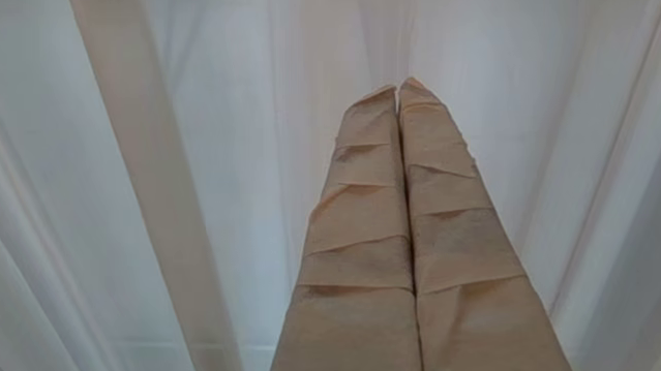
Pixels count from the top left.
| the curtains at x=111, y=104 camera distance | 25.0 in |
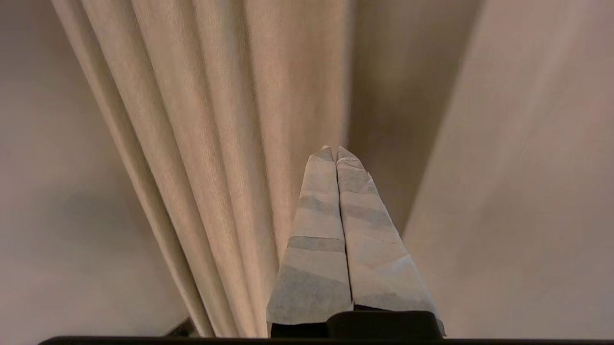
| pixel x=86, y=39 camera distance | 13.8 in |
